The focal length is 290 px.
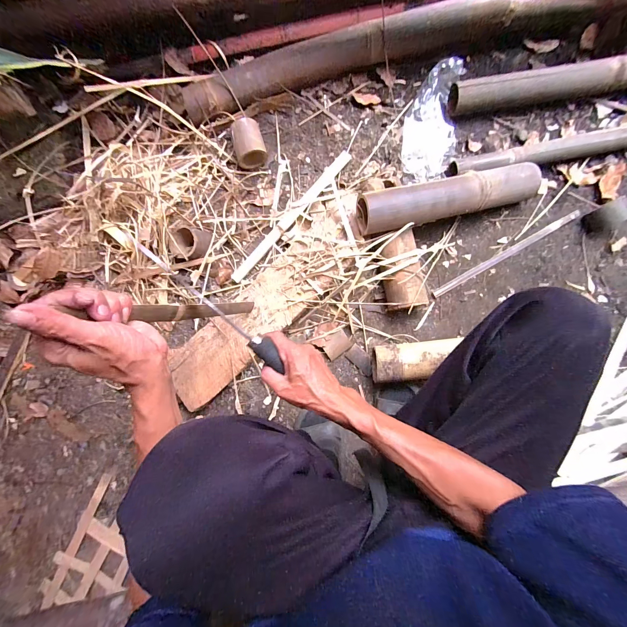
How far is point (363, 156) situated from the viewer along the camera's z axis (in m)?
0.69

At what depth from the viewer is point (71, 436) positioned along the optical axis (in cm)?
66.1

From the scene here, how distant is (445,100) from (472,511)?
81.4 cm

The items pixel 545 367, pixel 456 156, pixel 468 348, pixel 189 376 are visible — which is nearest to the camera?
pixel 545 367

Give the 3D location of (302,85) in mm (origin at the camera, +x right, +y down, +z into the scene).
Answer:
(-26, -539, 694)

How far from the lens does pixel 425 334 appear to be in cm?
66.0

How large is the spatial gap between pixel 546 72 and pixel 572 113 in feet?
0.39

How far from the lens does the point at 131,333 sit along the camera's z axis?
27.8 centimetres

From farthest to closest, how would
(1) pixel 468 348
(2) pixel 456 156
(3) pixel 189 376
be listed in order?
(2) pixel 456 156 > (3) pixel 189 376 > (1) pixel 468 348

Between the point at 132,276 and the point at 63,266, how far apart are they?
0.634ft

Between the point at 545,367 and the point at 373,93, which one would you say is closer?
the point at 545,367

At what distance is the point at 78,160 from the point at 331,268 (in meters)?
0.66

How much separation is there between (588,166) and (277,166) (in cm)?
72.6

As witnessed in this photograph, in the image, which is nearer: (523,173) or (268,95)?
(523,173)

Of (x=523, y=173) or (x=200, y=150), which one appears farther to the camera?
(x=200, y=150)

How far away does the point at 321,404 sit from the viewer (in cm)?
36.9

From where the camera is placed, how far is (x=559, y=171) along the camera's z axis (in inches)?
27.39

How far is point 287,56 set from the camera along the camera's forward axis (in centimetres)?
63.9

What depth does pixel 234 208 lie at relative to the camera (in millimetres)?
695

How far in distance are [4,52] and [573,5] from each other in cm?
115.1

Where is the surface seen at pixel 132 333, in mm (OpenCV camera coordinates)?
(-172, 19, 279)

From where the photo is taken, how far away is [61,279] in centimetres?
68.5

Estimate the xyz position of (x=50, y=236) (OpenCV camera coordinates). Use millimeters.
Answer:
(-605, -177, 675)
